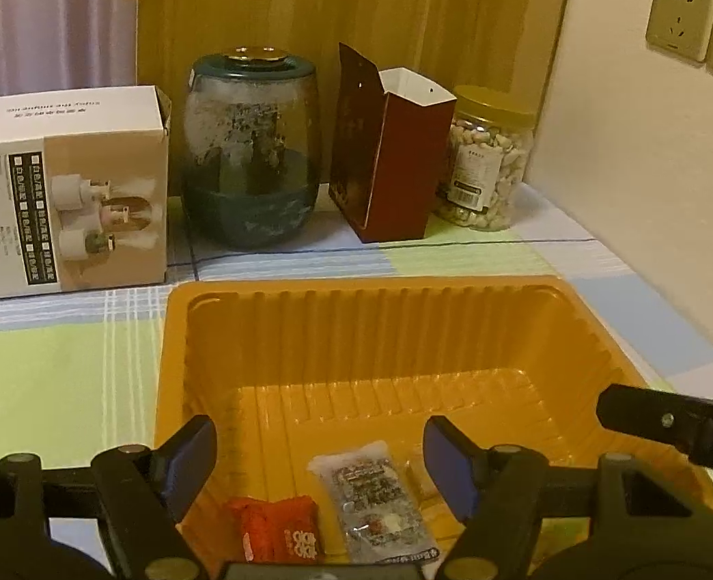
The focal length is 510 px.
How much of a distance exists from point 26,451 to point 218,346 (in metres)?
0.134

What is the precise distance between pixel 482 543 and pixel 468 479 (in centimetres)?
3.7

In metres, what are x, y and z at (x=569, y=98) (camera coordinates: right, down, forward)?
(0.276, -0.244, 0.582)

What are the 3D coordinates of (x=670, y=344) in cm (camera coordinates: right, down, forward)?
(29.9, 5.0, 41.7)

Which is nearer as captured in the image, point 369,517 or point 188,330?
point 369,517

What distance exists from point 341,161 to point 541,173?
31.0 centimetres

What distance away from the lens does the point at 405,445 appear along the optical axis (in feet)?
0.968

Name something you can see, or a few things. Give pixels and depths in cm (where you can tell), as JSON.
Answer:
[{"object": "red snack packet", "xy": [278, 529], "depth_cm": 21.3}, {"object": "white box", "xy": [56, 197], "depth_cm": 31.0}, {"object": "dark red carton", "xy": [390, 147], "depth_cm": 42.5}, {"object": "glass jar", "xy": [255, 147]}, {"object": "clear nut-snack packet", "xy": [380, 507]}, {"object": "orange plastic tray", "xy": [375, 307], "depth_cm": 31.5}]

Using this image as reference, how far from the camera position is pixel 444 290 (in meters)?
0.323

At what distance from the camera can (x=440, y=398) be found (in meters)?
0.329

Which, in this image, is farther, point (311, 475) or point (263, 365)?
point (263, 365)

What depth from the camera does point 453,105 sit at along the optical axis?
16.46 inches

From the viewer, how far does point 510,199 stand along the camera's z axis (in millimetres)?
533

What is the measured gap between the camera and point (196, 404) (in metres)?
0.241

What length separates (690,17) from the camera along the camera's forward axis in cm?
38.7

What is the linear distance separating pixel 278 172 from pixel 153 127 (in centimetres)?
10.9

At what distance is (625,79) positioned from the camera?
495 mm

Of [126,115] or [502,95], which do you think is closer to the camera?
[126,115]
